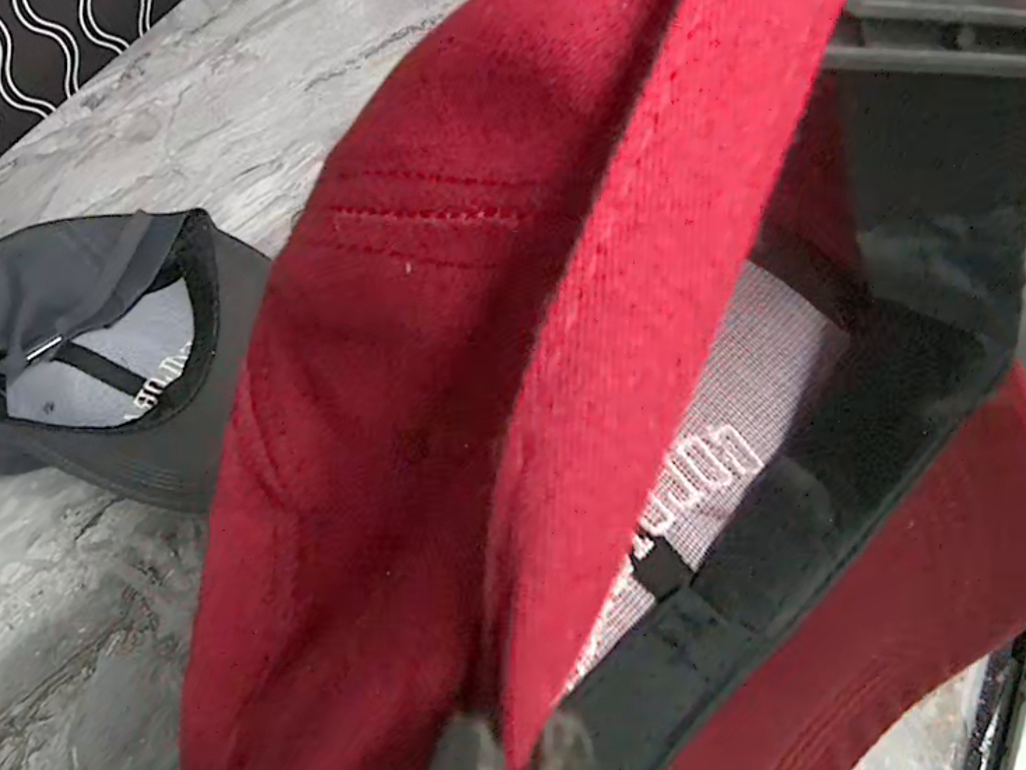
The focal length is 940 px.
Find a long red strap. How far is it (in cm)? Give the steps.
Position in the image: (640, 301)
Edge pixels: (573, 251), (723, 311)
Apparent size = √((723 - 573)² + (311 - 251)²) = 162 px
True size ≈ 1.7 cm
Distance = focal length × true size / apparent size = 940 × 1.7 / 162 = 9.9 cm
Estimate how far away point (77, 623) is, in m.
0.465
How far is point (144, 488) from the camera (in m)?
0.501
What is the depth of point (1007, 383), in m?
0.192
